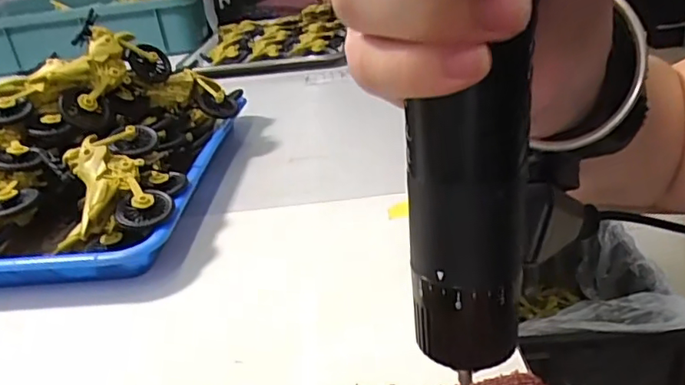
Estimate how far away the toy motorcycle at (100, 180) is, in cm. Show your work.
Edge pixels: (135, 126), (58, 249)
Real span ≈ 10.3 cm
Span in the image = √((135 − 58)² + (249 − 126)²) = 145 px
Focal length ≈ 570 px
Depth = focal length × real span / span in the image = 570 × 10.3 / 145 = 40.5 cm
